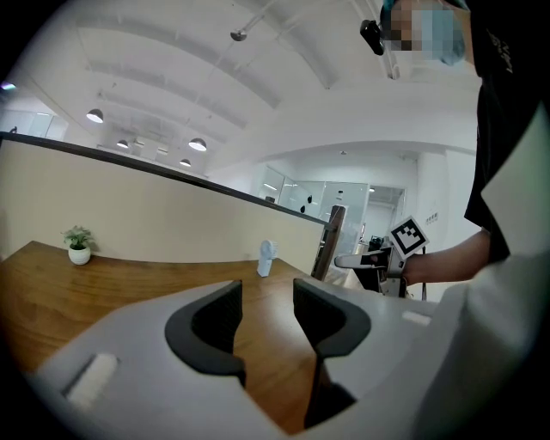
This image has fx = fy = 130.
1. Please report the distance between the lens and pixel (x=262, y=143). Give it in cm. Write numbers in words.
two hundred ninety-two centimetres
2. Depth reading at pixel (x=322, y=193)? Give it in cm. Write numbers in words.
three hundred eighty-one centimetres
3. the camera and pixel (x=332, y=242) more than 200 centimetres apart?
no
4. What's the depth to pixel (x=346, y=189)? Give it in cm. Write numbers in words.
three hundred twenty-nine centimetres
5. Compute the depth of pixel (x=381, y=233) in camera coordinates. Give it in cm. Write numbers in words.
three hundred nineteen centimetres
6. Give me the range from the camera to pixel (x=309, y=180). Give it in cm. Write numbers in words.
four hundred nine centimetres
